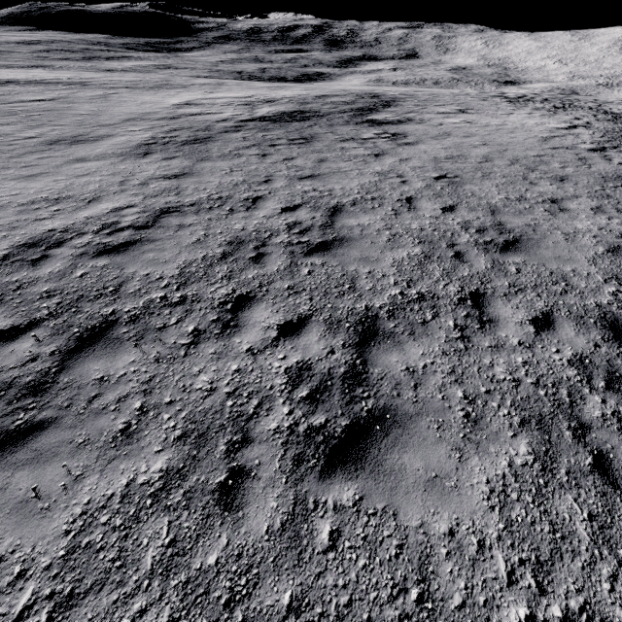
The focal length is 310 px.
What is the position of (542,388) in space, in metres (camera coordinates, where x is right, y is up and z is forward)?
(3.14, -1.05, 4.21)

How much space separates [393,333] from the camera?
4.83 metres

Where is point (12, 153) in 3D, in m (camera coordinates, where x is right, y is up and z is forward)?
(-10.36, 5.47, 10.78)

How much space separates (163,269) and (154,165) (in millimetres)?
6251

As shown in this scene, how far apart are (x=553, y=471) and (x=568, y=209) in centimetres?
771

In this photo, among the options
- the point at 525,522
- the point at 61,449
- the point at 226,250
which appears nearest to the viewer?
the point at 525,522

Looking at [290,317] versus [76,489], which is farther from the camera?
[290,317]

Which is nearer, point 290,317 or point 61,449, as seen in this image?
point 61,449

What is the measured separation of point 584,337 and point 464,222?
3767 mm

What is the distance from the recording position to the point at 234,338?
466cm

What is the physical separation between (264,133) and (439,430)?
14.1 meters

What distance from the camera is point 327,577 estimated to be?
108 inches

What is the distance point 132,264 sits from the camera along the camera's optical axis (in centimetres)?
589

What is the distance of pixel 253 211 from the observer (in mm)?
7688

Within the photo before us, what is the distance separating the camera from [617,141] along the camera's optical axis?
14.4 metres

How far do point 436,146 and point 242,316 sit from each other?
39.6 feet

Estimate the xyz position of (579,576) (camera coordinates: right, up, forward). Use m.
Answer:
(2.42, -2.39, 2.80)

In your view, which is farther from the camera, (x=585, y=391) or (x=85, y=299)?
(x=85, y=299)

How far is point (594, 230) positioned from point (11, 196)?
14.5m

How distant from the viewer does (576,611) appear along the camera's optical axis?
2.63 meters

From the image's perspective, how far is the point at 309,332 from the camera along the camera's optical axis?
189 inches

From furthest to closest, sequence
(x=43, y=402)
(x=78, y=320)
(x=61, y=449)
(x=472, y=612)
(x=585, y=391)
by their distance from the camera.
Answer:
(x=78, y=320)
(x=585, y=391)
(x=43, y=402)
(x=61, y=449)
(x=472, y=612)

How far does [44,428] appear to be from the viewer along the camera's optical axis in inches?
142
